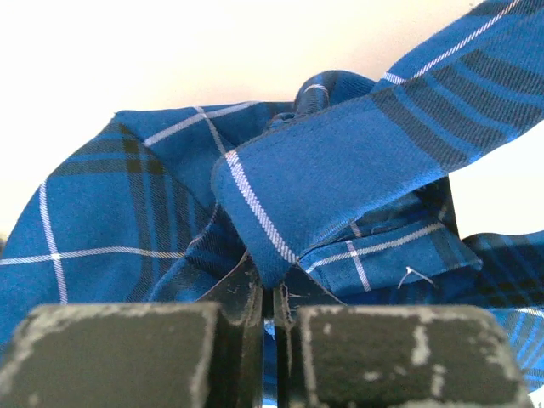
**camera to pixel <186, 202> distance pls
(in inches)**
6.8 in

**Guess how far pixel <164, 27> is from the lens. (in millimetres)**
192 mm

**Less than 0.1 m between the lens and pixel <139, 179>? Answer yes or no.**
no

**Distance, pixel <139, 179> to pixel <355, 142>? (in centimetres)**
11.2 cm

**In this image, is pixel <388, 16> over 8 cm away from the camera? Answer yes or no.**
yes

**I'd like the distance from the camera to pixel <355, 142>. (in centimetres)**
11.9 cm

